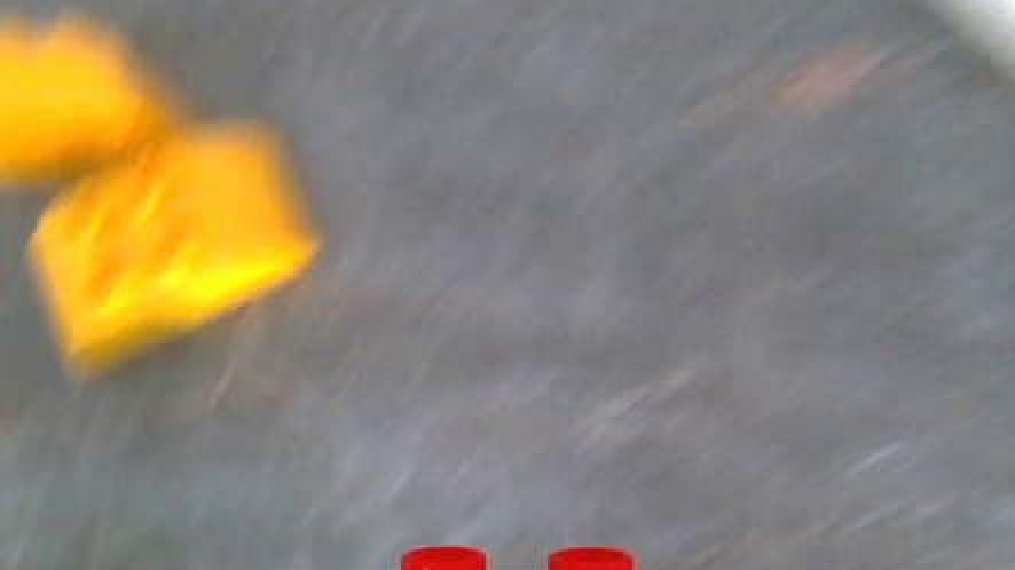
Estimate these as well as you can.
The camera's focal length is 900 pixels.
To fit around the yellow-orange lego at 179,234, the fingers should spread 0.04m.
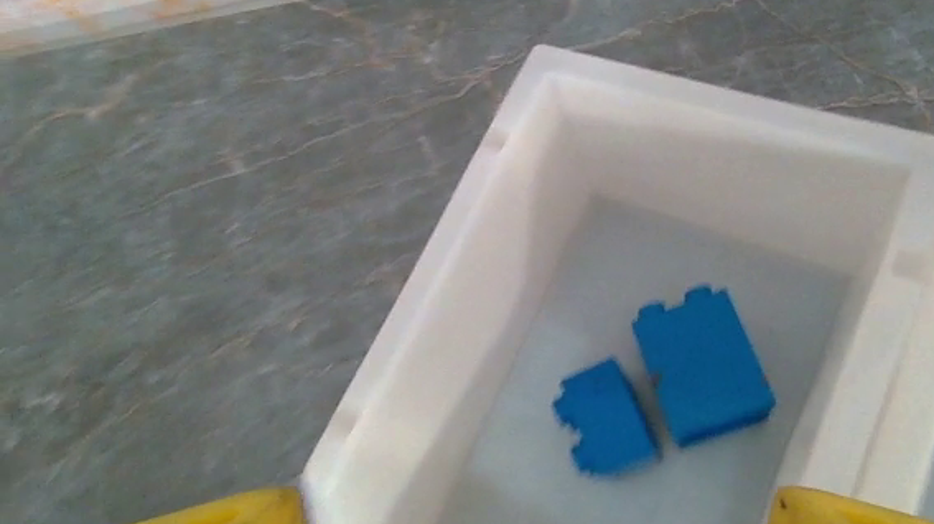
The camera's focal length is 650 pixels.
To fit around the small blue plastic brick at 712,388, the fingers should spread 0.03m.
